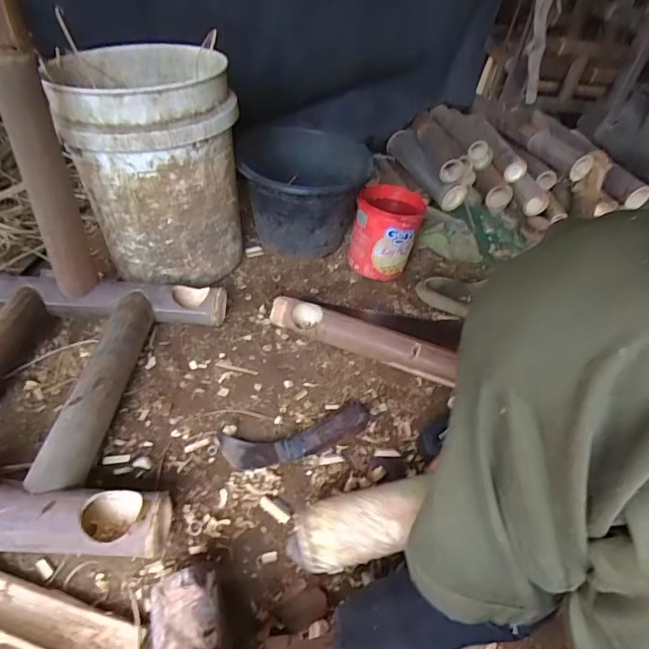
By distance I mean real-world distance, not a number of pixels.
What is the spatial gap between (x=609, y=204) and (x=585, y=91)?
1104mm

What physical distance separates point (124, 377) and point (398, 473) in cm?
41.9

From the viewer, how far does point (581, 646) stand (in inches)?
11.15

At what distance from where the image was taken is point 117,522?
0.55 meters

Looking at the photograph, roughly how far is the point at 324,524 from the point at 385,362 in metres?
0.34

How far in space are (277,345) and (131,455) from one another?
0.976 ft

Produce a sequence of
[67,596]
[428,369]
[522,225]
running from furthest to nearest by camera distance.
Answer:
[522,225]
[428,369]
[67,596]

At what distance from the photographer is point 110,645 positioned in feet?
1.53

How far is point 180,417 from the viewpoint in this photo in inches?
26.98

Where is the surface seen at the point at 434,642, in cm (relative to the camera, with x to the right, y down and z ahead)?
(9.6, 27.7, 40.3)

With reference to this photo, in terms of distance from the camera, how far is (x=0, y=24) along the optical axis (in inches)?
20.38

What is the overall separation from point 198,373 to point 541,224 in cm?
95.5

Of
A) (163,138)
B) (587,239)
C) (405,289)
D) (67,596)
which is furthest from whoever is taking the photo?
(405,289)

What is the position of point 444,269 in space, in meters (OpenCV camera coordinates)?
(0.275, -0.125, 1.063)

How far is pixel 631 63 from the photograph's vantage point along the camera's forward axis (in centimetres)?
189.4

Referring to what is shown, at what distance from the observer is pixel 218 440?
0.67 meters

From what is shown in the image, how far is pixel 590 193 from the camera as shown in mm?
1249

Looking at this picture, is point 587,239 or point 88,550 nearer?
point 587,239

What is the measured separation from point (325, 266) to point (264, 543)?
60.5 centimetres

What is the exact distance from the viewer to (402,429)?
0.72 metres

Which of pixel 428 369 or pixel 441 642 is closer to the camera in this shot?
pixel 441 642

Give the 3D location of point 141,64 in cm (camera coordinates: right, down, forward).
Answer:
(-33.9, -48.1, 85.9)

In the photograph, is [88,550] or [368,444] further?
[368,444]
